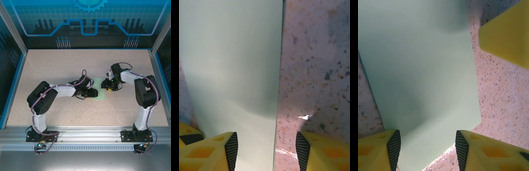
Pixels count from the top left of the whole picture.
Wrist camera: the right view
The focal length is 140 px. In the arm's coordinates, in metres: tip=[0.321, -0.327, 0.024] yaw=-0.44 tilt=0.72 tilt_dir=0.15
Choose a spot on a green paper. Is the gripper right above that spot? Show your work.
Green paper: pixel (419, 71)
Where the gripper would land: (417, 129)
Offset right in the picture ≈ 0.001 m
Offset up in the picture ≈ 0.043 m
Picture right, in the arm's axes = (cos(yaw), sin(yaw)) = (cos(-0.44), sin(-0.44)) = (0.905, -0.426)
Picture up, in the arm's axes = (-sin(yaw), cos(yaw)) = (0.426, 0.905)
Move = offset right · picture right + offset up · picture up = 0.001 · (0.905, -0.426) + 0.043 · (0.426, 0.905) = (0.019, 0.038) m
Goal = tip + move = (0.321, -0.327) + (0.019, 0.038) = (0.340, -0.289) m
Distance to move = √(0.019² + 0.038²) = 0.042 m
Lined up (within 0.02 m)? 0.042 ≥ 0.02, so no
